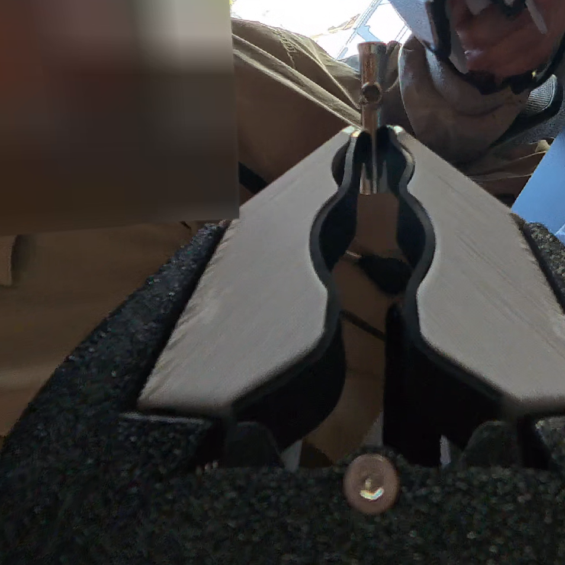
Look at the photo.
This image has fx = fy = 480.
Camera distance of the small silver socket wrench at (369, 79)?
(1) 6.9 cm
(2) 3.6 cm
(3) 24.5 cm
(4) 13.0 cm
(4) 13.0 cm
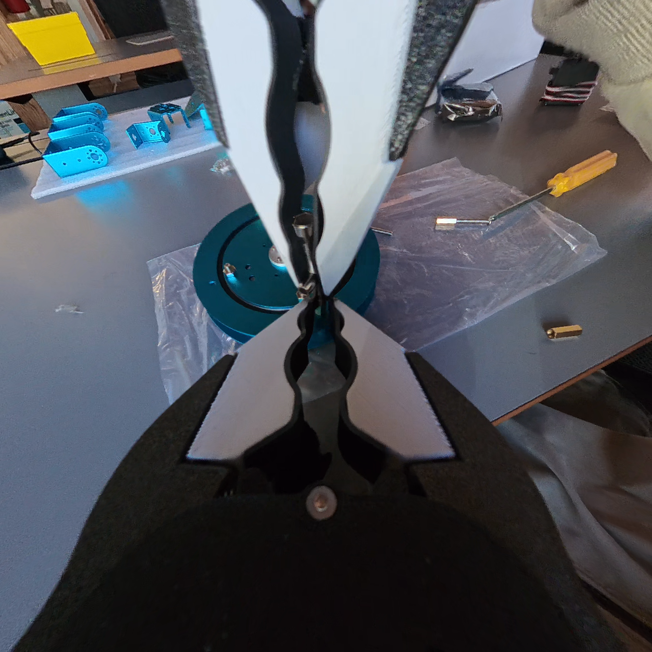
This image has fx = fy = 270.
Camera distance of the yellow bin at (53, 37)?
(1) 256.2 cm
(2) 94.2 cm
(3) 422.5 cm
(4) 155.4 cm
(2) 94.2 cm
